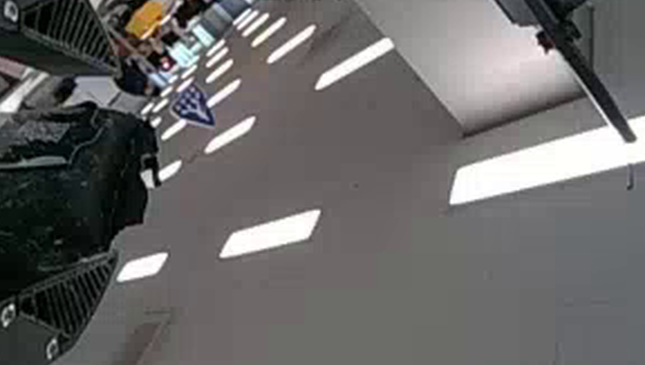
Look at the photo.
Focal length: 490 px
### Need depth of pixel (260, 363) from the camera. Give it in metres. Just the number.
2.89

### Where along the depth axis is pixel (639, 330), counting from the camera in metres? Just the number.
1.64

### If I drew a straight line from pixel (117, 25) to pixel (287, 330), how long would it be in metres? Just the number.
7.51

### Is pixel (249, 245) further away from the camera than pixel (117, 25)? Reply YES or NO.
NO

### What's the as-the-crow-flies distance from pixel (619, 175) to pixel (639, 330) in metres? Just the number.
0.70

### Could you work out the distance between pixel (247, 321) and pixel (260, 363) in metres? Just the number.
0.46

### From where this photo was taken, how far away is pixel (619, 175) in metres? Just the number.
2.08

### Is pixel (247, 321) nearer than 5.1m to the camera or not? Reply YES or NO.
YES

